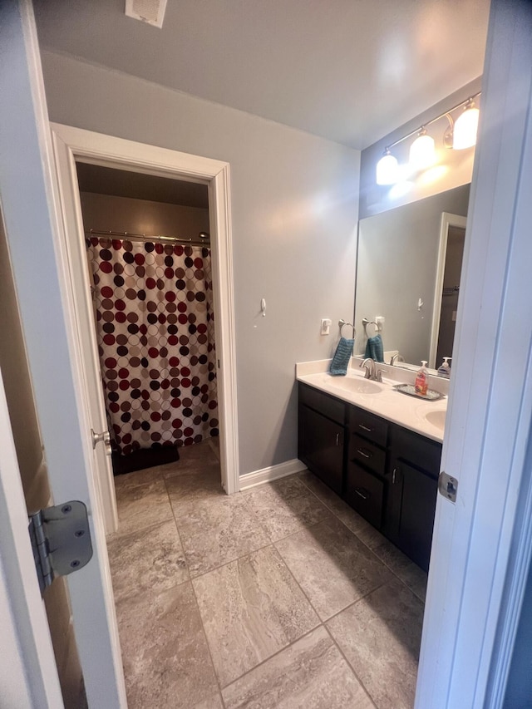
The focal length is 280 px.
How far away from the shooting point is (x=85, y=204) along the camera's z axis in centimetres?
246

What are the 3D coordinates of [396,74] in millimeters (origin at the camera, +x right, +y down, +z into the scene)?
(643, -1376, 1377)

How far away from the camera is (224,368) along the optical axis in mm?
1843

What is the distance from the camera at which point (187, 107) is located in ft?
4.98

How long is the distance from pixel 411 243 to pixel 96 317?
8.04 feet

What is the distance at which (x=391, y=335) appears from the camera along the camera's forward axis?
2.06 m

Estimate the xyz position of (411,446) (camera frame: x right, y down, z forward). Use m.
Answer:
(0.67, 0.42, 1.29)

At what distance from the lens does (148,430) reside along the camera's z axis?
262cm

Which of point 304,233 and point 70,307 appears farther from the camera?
point 304,233

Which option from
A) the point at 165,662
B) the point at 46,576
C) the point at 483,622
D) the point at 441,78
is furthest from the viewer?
the point at 441,78

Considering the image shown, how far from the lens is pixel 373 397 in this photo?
5.47 feet

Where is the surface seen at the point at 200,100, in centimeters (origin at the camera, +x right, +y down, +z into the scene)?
(-36, -139, 154)

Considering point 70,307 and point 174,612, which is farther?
point 174,612

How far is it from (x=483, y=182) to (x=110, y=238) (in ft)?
8.95

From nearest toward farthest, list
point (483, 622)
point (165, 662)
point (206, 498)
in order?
point (483, 622), point (165, 662), point (206, 498)

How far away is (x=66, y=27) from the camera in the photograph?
1141 mm

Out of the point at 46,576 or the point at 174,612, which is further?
the point at 174,612

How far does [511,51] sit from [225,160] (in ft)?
4.82

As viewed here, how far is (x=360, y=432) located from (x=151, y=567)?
4.29ft

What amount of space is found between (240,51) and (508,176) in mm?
1390

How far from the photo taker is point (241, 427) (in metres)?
1.98

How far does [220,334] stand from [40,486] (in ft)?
4.32

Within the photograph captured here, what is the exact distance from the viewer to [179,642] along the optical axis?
113 centimetres
